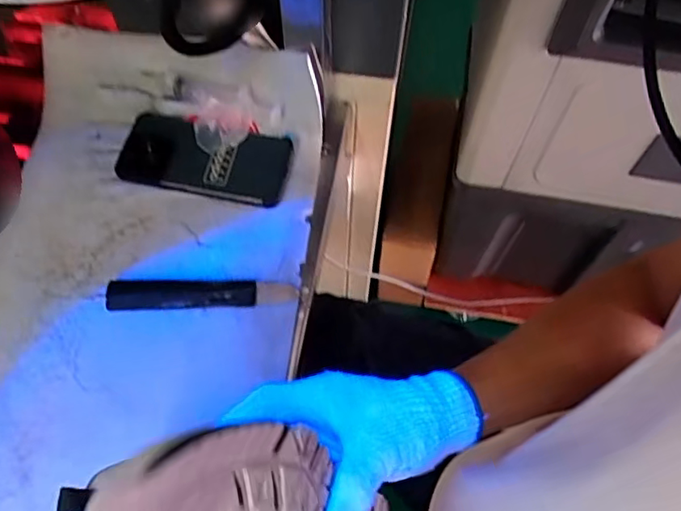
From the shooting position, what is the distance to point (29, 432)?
18.37 inches

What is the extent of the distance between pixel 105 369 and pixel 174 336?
6.2 centimetres

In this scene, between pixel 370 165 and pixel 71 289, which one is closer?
pixel 71 289

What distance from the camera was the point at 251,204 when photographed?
22.02 inches

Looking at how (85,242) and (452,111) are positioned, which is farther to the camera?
(452,111)

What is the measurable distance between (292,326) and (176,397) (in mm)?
116

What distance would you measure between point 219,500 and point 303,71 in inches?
16.25

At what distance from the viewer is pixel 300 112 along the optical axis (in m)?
0.583

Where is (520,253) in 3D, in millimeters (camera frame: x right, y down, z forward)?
(334, -4, 1067)

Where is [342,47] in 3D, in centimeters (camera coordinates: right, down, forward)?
(0.3, -22.8, 63.0)

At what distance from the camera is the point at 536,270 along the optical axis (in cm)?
112.2

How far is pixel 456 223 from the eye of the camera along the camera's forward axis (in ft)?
3.306

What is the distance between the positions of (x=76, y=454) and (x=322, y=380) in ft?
0.724

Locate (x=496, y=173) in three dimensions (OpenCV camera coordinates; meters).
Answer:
(0.226, -0.119, 0.835)

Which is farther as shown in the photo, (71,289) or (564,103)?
(564,103)

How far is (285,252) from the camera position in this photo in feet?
1.809

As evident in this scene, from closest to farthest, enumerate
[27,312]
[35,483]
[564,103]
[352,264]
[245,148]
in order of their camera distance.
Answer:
[35,483]
[27,312]
[245,148]
[564,103]
[352,264]

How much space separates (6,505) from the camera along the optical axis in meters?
0.442

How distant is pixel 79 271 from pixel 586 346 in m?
0.442

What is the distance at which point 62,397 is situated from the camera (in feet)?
1.582

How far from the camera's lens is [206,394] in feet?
1.637

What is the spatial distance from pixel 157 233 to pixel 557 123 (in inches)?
19.89

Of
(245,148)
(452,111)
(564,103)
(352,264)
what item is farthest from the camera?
(452,111)
